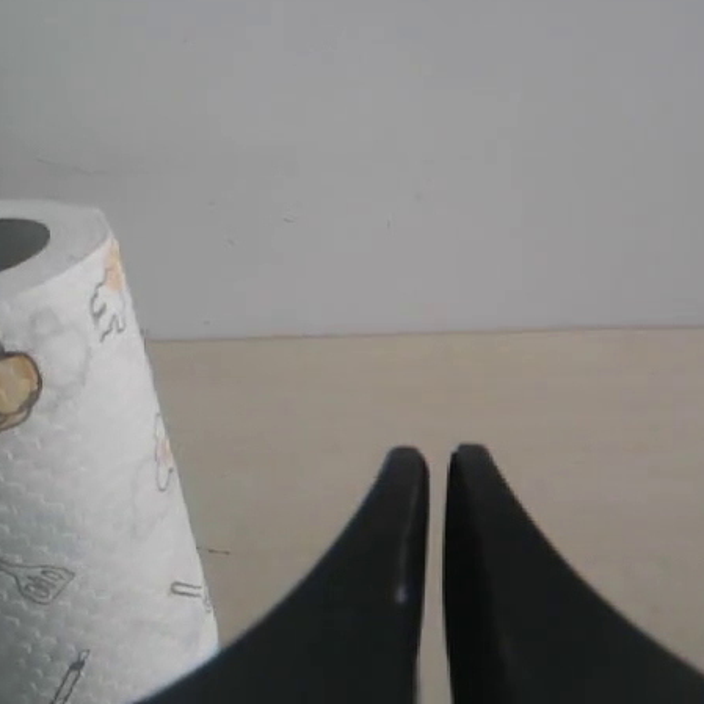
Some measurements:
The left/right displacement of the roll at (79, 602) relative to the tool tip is 102 mm left.
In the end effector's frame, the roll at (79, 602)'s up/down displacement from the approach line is 87 mm down.
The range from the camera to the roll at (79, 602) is 221 mm.
